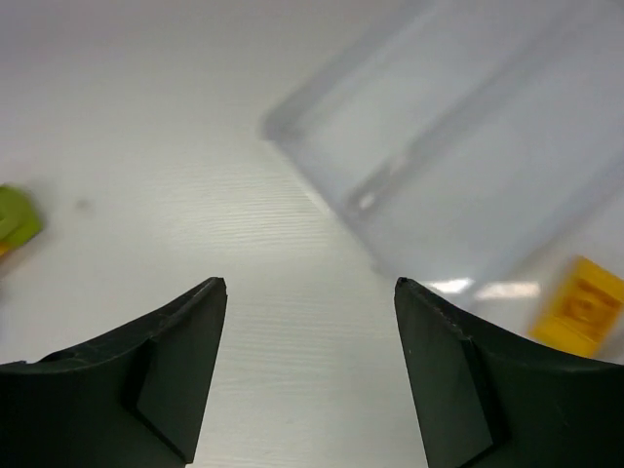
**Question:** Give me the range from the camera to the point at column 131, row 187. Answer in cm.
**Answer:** 33.1 cm.

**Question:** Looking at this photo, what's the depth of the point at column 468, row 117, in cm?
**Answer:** 28.1 cm.

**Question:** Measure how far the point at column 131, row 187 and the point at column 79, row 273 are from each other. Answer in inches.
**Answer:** 3.4 in.

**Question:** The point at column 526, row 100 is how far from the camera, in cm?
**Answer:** 27.5 cm.

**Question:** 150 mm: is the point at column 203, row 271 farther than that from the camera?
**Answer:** Yep.

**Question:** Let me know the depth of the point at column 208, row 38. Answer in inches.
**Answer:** 13.3 in.

